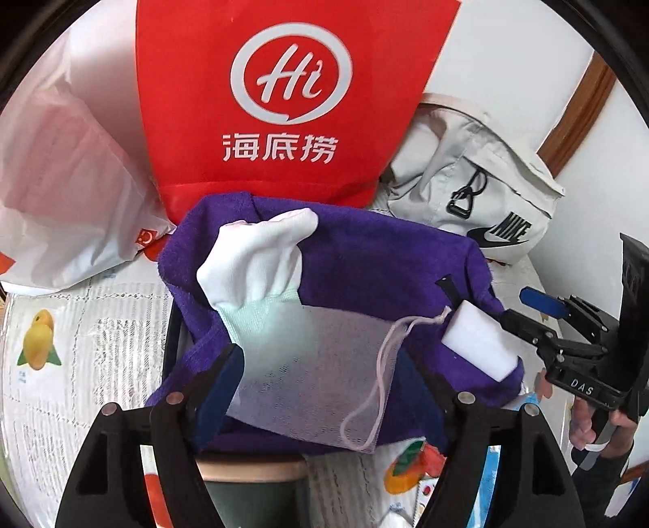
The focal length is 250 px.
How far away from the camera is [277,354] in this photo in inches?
6.99

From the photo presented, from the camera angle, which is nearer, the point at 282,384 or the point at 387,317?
the point at 282,384

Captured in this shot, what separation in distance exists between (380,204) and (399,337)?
188 millimetres

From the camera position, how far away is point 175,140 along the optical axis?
0.491 feet

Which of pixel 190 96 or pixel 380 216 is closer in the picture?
pixel 190 96

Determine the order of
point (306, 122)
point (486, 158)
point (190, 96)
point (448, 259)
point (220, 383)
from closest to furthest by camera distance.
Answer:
point (220, 383) < point (190, 96) < point (306, 122) < point (486, 158) < point (448, 259)

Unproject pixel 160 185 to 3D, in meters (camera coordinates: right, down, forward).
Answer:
(-0.148, -0.089, 0.183)

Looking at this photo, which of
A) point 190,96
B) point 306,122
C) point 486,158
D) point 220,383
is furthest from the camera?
point 486,158

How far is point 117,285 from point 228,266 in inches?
5.39

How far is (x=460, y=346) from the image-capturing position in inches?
7.99

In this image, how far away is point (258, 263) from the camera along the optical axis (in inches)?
6.82

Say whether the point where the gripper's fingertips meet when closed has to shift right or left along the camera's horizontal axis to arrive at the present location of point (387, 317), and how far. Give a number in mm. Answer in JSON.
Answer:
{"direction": "right", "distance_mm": 64}

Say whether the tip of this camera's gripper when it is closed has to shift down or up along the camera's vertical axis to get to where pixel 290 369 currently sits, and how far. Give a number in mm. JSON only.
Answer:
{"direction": "down", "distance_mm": 29}

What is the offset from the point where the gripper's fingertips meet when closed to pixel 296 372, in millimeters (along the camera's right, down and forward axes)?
(-17, 31, 43)

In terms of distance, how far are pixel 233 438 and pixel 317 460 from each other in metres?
0.072

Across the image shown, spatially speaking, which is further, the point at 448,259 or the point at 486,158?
the point at 448,259

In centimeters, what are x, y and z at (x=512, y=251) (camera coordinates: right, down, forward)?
(30.2, -4.8, 30.6)

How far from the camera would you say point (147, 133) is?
0.134 m

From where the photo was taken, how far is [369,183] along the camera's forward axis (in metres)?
0.242

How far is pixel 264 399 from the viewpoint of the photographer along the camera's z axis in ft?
0.507

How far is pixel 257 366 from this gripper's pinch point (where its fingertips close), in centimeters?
6.5

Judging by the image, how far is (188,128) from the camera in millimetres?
145

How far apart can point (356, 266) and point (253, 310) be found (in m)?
0.115

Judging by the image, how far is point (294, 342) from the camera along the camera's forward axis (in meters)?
0.187

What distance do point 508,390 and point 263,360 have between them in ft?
0.804

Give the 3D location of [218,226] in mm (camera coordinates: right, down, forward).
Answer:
(-91, -49, 208)

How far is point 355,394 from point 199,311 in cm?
13.0
